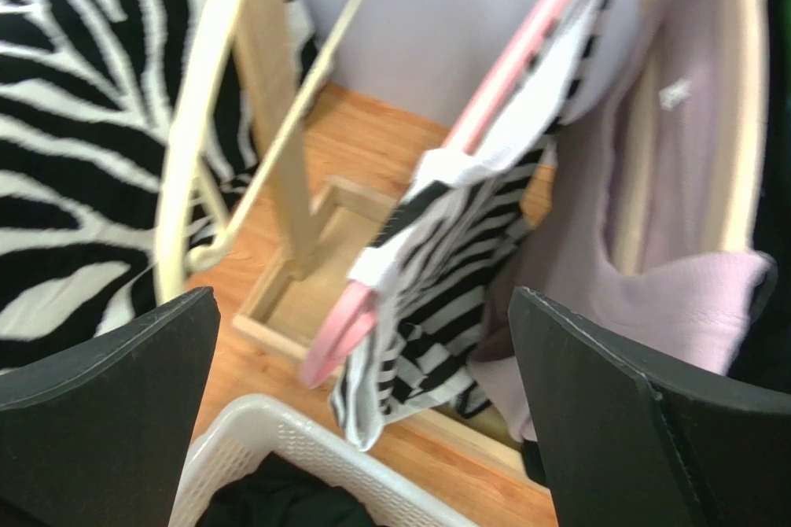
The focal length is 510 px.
Operator: If the left and right halves of the photo were swapped, would the part of the basket @ column 261, row 427 end up in the right half?
Robot: yes
Operator: Which side should I shove the mauve garment @ column 676, row 307 from, left or right, so it slides out of the frame across the closer side edge?
Robot: left
